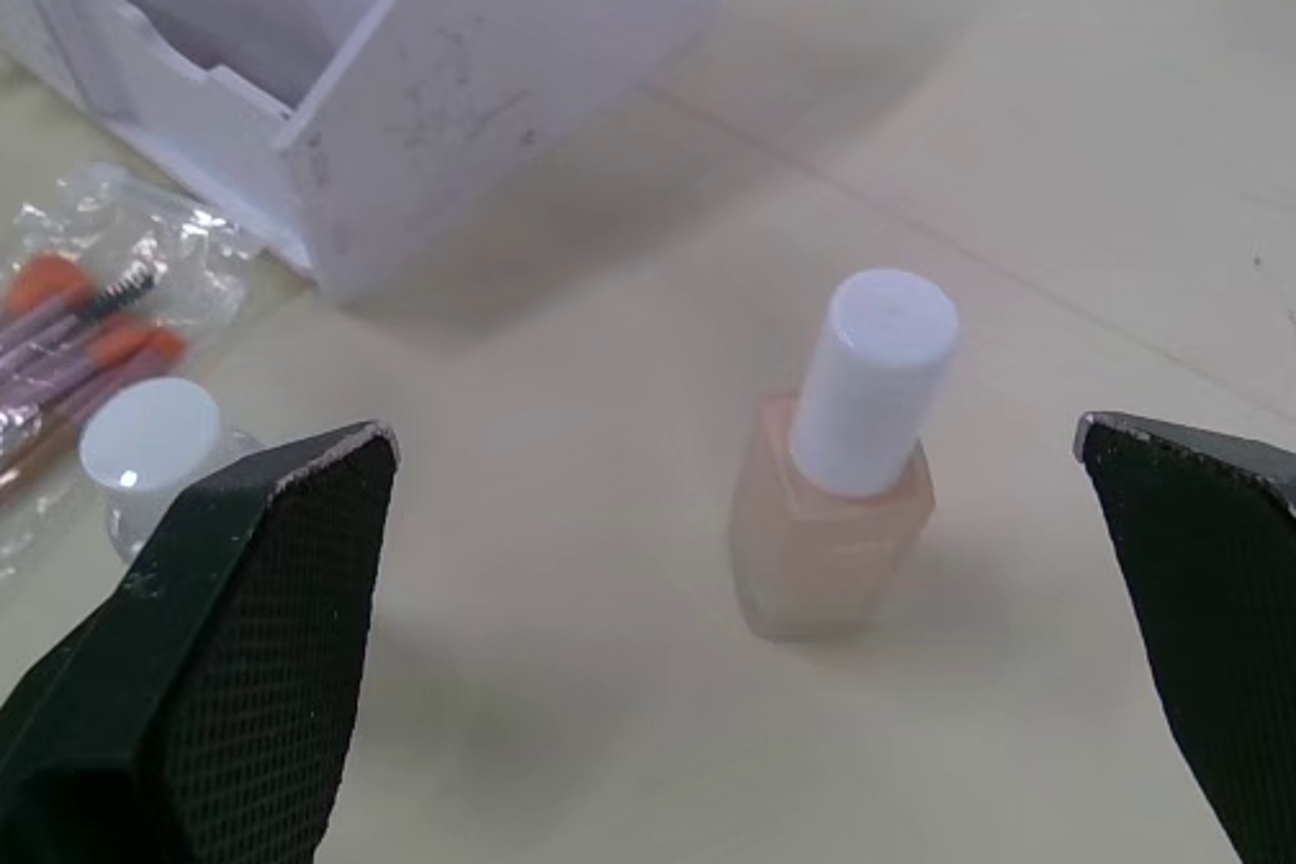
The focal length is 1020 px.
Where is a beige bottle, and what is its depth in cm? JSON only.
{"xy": [837, 502], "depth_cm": 20.2}
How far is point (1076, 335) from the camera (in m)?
0.315
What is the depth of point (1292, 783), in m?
0.070
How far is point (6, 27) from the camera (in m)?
0.338
